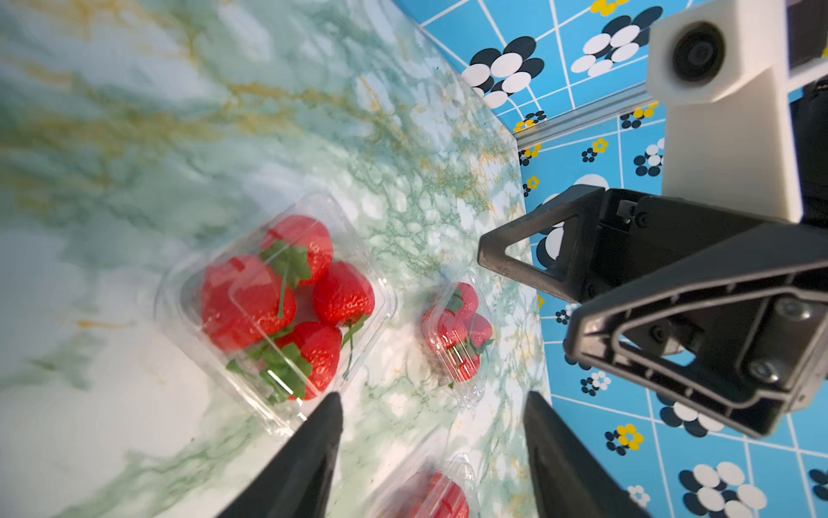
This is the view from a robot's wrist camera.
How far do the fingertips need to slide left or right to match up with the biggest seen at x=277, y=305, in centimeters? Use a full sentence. Measured left/right from the fingertips, the biggest seen at x=277, y=305 sits 7.9 centimeters left.
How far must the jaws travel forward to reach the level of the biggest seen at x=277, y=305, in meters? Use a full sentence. In the pointing direction, the distance still to close between the jaws and the biggest seen at x=277, y=305 is 0.059 meters.
